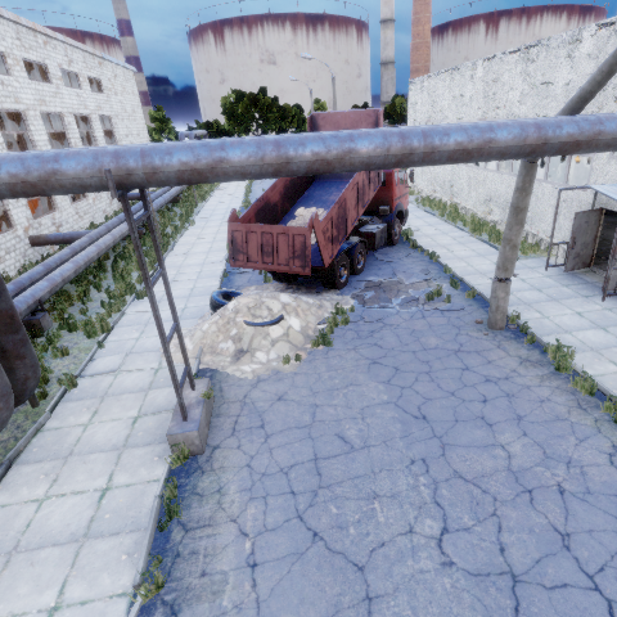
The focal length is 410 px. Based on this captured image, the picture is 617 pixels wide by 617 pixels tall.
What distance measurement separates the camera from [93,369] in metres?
11.3

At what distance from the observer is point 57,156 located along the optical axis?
5964 millimetres

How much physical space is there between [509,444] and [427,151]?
17.6ft

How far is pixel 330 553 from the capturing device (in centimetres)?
578

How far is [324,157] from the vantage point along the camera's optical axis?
20.1ft

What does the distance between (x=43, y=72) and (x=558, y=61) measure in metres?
28.3

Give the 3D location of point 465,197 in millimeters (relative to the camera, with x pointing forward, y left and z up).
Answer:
(24021, -9465, 6611)

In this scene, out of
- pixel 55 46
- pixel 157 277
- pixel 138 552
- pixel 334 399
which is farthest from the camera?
pixel 55 46

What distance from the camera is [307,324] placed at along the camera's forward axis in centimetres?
1209

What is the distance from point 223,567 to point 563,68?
62.2 ft

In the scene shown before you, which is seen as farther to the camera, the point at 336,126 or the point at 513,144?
the point at 336,126

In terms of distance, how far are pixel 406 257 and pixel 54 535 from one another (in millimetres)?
14981

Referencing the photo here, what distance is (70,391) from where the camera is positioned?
34.3ft

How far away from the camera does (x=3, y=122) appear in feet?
117

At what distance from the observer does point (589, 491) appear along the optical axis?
614cm

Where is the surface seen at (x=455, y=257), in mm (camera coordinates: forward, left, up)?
(17193, -6351, 2161)

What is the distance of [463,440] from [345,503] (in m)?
2.61

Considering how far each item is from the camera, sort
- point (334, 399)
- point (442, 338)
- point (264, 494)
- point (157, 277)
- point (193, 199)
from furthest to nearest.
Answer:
1. point (193, 199)
2. point (442, 338)
3. point (334, 399)
4. point (157, 277)
5. point (264, 494)

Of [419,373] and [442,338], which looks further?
[442,338]

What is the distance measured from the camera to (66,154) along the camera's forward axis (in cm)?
598

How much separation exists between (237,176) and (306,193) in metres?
11.2

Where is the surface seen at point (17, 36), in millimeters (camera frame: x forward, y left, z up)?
(23335, 15051, 14160)

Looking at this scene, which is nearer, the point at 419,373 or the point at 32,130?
the point at 419,373
